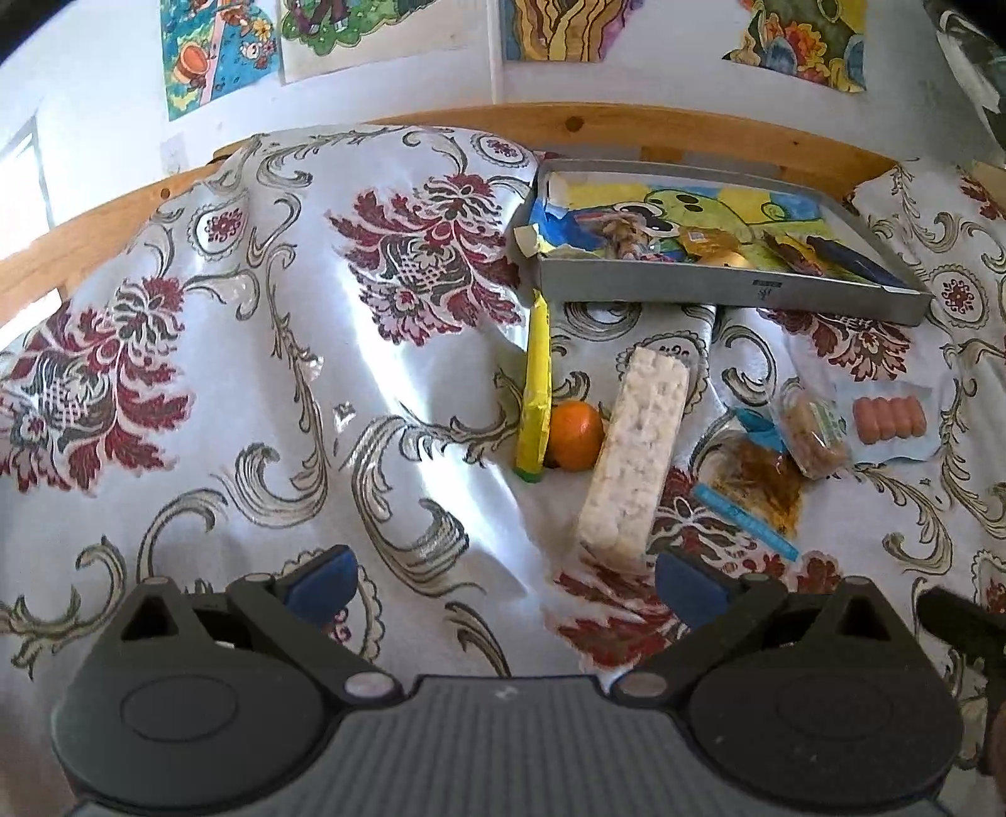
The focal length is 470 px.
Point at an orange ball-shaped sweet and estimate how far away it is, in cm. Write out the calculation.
Location: (574, 429)
Edges: (572, 470), (580, 401)
Span in pixels = sqrt((580 - 572)^2 + (470 - 401)^2) = 69 px
Real span: about 3.8 cm
Depth = focal length * real span / span in pixels = 470 * 3.8 / 69 = 25.9 cm
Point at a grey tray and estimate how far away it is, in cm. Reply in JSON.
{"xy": [564, 279], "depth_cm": 31.3}
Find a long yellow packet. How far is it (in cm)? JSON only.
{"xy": [536, 410], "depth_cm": 22.1}
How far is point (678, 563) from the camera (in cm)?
11.9
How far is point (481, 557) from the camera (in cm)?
18.1
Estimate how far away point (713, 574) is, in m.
0.104
